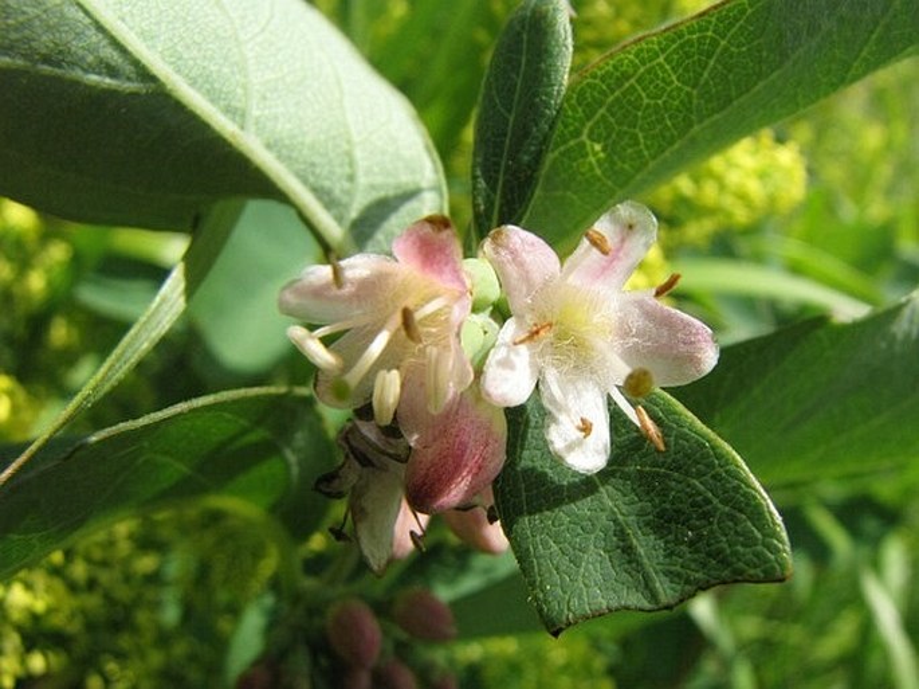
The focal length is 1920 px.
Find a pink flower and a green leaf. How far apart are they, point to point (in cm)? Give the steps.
Pink flower: at (586, 333), depth ≈ 8.7 cm
Green leaf: at (635, 519), depth ≈ 8.5 cm
Difference across the image ≈ 0.9 cm
Depth difference = 8.7 − 8.5 = 0.2 cm
Distance = √(difference across the image² + depth difference²) = √(0.9² + 0.2²) = 0.9 cm
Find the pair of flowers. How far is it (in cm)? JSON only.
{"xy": [526, 352], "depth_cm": 8.4}
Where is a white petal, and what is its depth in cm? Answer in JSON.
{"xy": [344, 292], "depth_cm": 8.4}
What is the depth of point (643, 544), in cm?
8.4
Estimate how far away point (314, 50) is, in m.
0.100
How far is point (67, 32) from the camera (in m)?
0.088
